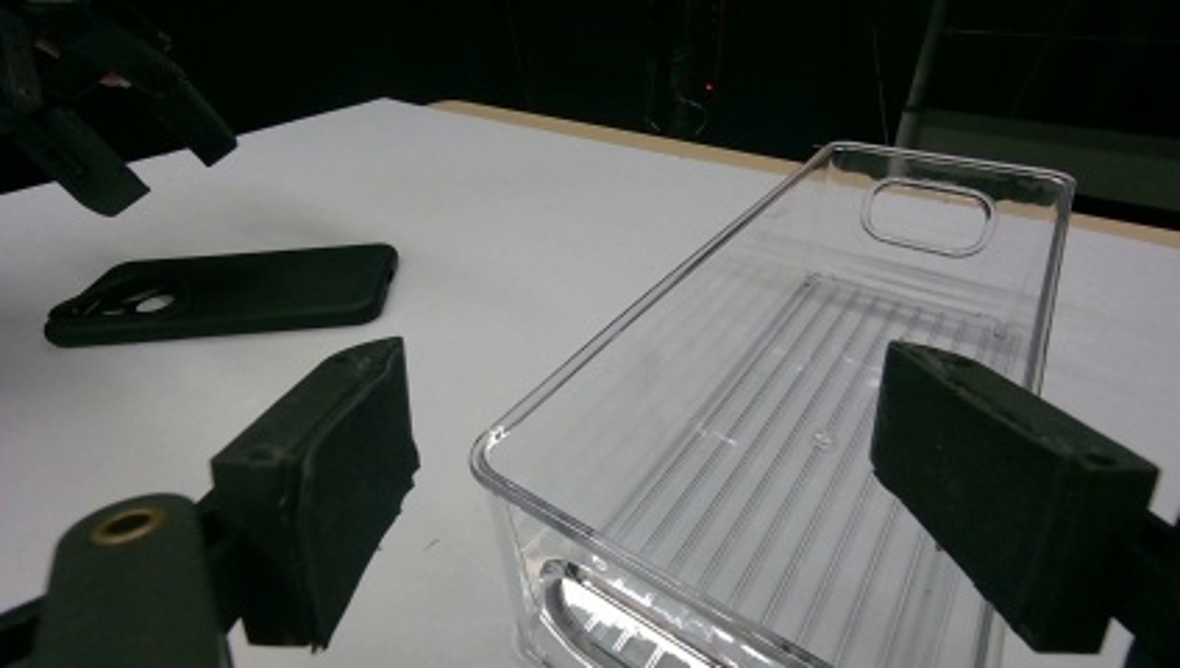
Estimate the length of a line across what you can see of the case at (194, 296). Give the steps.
True size ≈ 16.8 cm
Opposite edges: (54, 307), (390, 283)
Size in pixels = sqrt((390 - 54)^2 + (307 - 283)^2) = 337 px
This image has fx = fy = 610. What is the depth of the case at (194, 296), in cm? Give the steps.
Distance from the camera = focal length * true size / size in pixels = 610 * 16.8 / 337 = 30.4 cm
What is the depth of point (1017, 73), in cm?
145.2
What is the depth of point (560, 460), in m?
0.162
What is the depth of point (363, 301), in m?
0.308
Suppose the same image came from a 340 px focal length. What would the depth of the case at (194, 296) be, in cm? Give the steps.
Distance from the camera = focal length * true size / size in pixels = 340 * 16.8 / 337 = 16.9 cm
